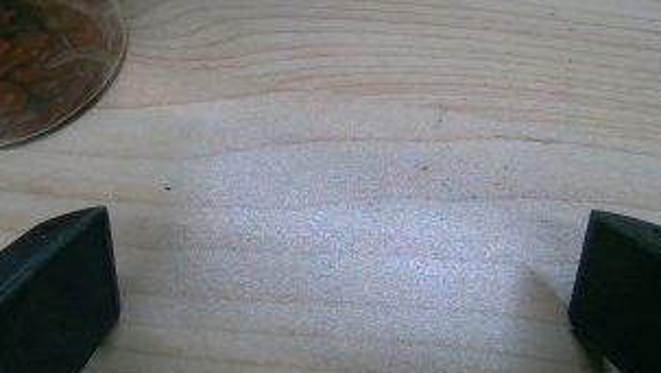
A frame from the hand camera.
Along the viewing direction, how far away is the surface at <232, 337> (millimetres)?
Answer: 123 millimeters
What's the spatial distance between the surface at <339, 243> and the surface at <570, 280> (millimetres)?
Answer: 65 millimeters
how far the surface at <232, 337> from the surface at <105, 223>
Answer in millimetres.
Answer: 52 millimeters
Could you estimate how far the surface at <269, 269> is from the camera (millimetres)?
Answer: 133 millimeters
